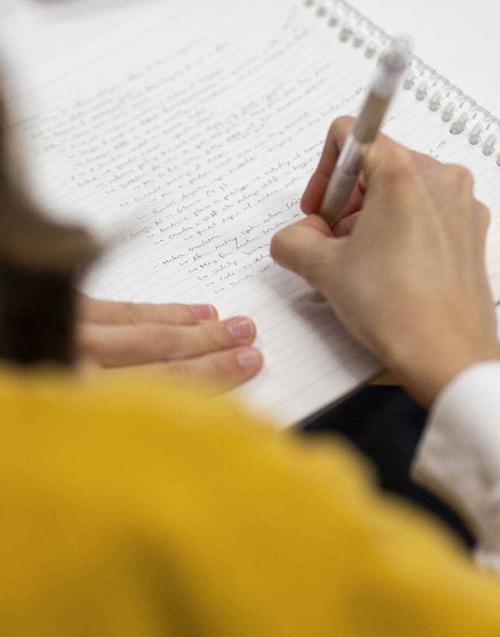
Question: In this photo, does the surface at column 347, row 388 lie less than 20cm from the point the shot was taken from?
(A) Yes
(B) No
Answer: B

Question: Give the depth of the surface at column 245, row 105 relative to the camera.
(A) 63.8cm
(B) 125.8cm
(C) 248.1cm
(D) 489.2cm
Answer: A

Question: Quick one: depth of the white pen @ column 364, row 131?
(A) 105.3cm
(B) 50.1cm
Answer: B

